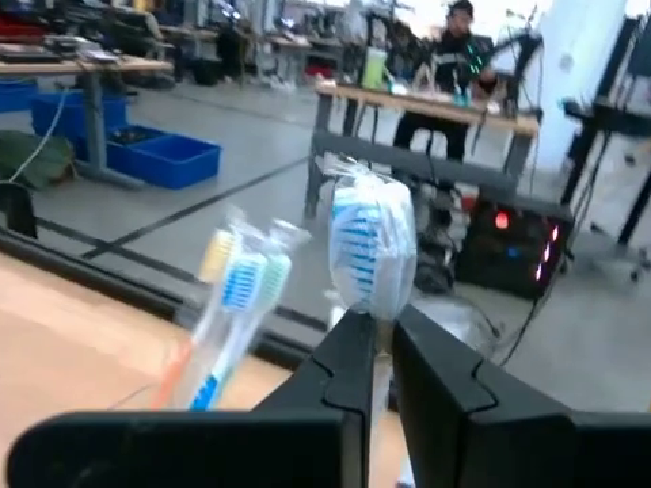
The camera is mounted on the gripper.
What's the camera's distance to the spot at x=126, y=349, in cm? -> 39.0
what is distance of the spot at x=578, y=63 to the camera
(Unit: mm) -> 4155
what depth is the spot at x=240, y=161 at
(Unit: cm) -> 363.6
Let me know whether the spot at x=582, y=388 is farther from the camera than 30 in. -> yes
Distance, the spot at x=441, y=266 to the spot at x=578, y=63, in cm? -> 310.2
